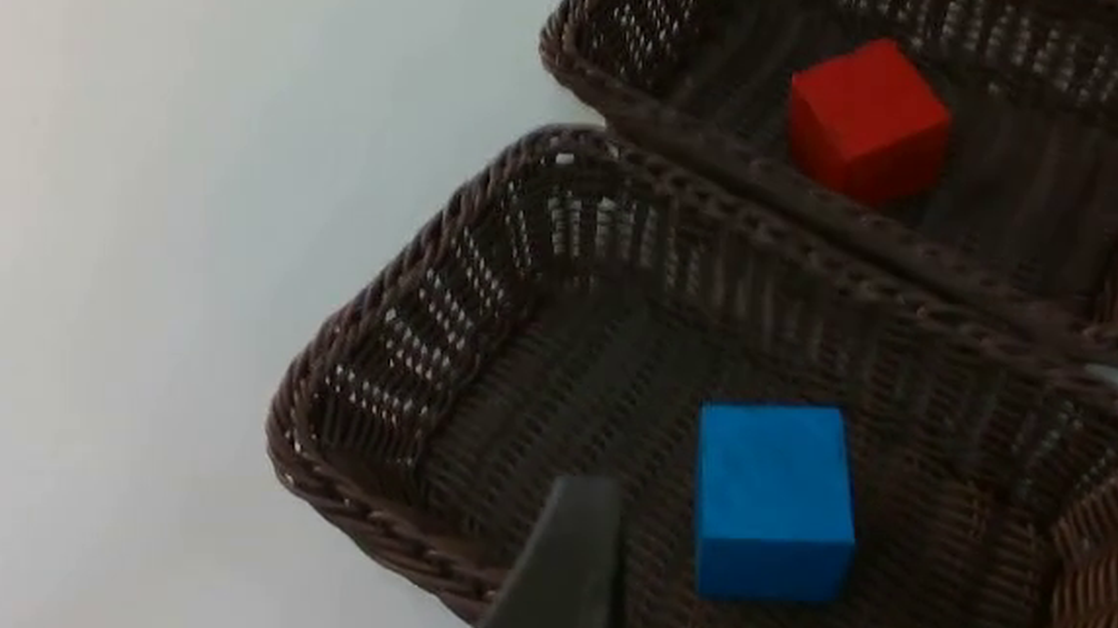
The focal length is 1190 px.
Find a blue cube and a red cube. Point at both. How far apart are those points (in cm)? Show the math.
Blue cube: pixel (775, 537), depth ≈ 38.7 cm
Red cube: pixel (867, 121), depth ≈ 49.3 cm
Gap in the image plane ≈ 15.4 cm
Depth gap = 49.3 - 38.7 = 10.6 cm
Total distance = √(gap in the image plane² + depth gap²) = √(15.4² + 10.6²) = 18.7 cm
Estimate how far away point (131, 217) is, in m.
0.550
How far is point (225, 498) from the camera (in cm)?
46.4
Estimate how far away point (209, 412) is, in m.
0.488
